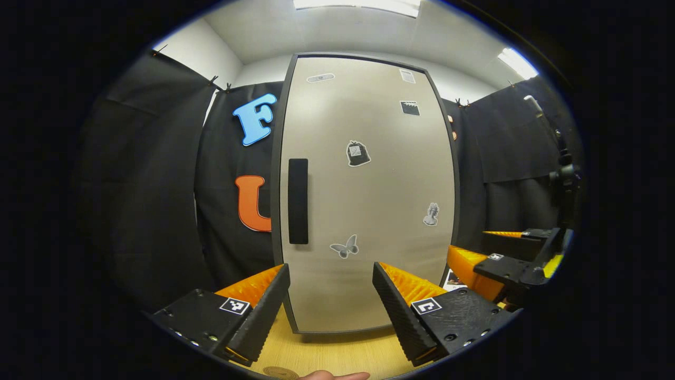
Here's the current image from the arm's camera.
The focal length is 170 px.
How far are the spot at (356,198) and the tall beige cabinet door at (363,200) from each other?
1.3 centimetres.
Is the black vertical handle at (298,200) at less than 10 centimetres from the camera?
No.
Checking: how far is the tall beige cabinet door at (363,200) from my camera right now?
26.3 centimetres.
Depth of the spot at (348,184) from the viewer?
26.0 centimetres.
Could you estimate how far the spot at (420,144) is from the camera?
28.7 centimetres.
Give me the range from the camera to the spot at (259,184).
63.6 centimetres.
